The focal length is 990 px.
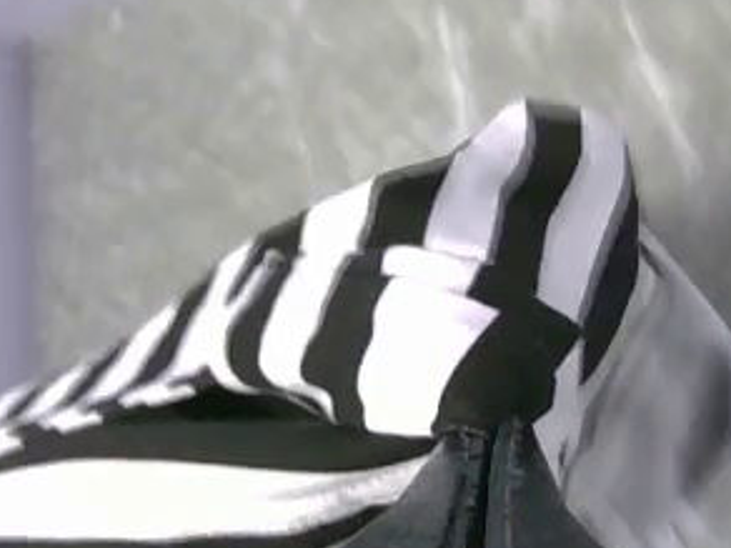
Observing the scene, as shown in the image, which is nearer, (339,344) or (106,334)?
(339,344)

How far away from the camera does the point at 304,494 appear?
0.668ft

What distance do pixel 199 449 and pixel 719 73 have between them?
0.995ft

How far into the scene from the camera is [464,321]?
167mm

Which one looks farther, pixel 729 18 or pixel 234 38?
pixel 234 38

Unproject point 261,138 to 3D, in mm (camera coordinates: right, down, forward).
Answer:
(-65, -87, 662)

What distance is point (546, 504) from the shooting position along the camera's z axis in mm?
104

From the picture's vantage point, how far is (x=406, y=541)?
0.095 metres

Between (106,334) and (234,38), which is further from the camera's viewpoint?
(106,334)

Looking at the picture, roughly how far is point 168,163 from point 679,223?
41.8 cm

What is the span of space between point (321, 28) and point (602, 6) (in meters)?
0.209

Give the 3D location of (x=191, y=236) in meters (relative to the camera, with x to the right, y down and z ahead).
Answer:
(-0.117, -0.025, 0.705)

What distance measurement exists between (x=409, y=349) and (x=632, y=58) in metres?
0.332

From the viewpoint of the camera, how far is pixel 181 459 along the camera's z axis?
0.766 feet

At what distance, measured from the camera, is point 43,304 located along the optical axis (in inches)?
33.43

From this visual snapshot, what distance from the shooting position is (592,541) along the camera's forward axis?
9.3 centimetres

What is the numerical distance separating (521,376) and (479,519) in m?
0.053

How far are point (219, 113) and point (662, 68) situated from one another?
0.345m

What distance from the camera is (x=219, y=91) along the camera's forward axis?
702mm

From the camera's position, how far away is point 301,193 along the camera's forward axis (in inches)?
24.61

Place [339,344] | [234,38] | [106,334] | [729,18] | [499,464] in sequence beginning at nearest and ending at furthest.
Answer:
[499,464], [339,344], [729,18], [234,38], [106,334]

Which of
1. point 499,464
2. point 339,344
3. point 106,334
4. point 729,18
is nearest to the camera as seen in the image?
point 499,464

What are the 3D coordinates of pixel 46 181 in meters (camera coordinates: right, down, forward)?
(-0.260, -0.075, 0.869)
